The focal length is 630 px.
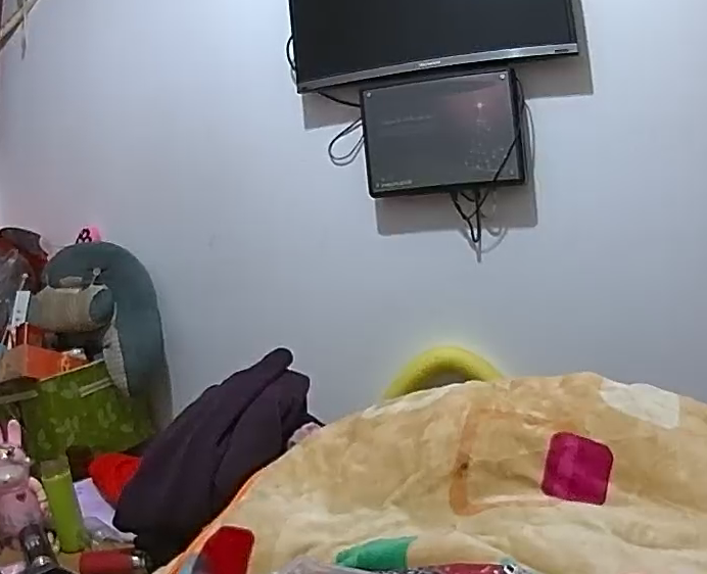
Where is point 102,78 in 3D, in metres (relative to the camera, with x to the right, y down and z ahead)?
(-0.852, -0.746, 1.975)

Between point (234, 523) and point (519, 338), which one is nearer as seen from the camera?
point (234, 523)

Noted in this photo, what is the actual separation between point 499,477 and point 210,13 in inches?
64.52

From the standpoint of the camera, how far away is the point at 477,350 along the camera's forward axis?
1.628 meters

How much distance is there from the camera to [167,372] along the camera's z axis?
2005 mm

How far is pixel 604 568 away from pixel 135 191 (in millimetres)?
1804

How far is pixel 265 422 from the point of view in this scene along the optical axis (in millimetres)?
1029

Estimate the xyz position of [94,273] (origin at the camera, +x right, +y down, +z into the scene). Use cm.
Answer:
(-82.3, -7.0, 190.7)

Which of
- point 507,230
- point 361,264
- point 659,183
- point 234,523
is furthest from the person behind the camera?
point 361,264

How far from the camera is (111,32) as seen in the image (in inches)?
76.65

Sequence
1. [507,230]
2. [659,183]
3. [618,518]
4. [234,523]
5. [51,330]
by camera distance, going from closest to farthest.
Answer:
[618,518]
[234,523]
[659,183]
[507,230]
[51,330]

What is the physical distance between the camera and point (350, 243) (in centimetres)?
172.0

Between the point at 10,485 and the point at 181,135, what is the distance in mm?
1166

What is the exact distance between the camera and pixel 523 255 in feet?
5.098

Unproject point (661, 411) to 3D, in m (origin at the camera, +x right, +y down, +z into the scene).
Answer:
(0.419, 0.157, 0.777)

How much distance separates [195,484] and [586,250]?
1.076 m

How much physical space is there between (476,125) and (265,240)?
0.688 m

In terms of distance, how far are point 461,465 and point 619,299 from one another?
0.896 m

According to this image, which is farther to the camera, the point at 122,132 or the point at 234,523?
the point at 122,132

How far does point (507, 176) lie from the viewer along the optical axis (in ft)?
4.817

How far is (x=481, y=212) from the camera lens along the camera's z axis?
158.0 centimetres

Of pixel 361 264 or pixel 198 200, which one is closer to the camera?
pixel 361 264

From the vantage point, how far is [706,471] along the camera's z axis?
689 millimetres
